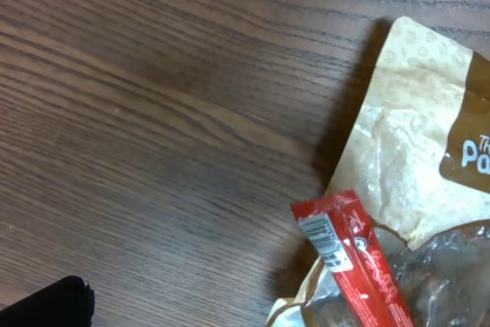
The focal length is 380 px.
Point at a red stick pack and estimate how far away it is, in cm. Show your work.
Pixel: (333, 219)
Edge pixels: (343, 292), (388, 266)
Span in the image = sqrt((388 - 343)^2 + (292 - 266)^2) = 52 px
True span ≈ 2.6 cm
Depth = focal length * true span / span in the image = 380 * 2.6 / 52 = 19.0 cm
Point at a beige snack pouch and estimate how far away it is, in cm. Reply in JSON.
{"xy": [484, 152], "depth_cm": 19.1}
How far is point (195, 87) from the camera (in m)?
0.206
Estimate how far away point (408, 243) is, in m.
0.207
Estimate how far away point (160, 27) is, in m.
0.197
